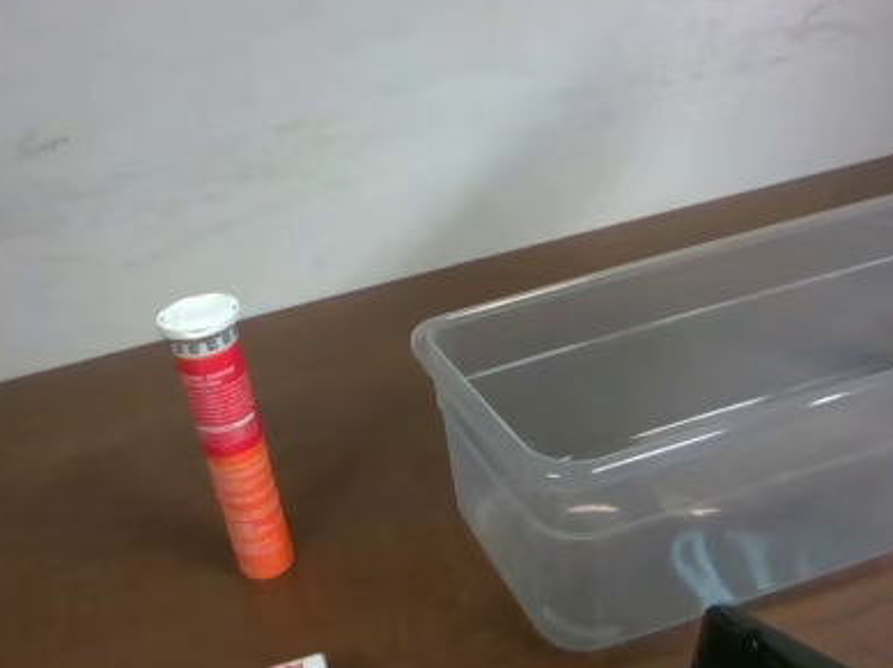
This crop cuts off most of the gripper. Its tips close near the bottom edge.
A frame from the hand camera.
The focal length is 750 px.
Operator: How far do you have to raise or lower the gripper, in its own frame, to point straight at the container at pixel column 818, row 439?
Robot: You'd move 0.052 meters down.
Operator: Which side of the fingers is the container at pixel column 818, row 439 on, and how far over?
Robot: From here, 0.161 meters to the right.
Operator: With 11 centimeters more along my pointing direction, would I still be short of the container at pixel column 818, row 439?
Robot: Yes
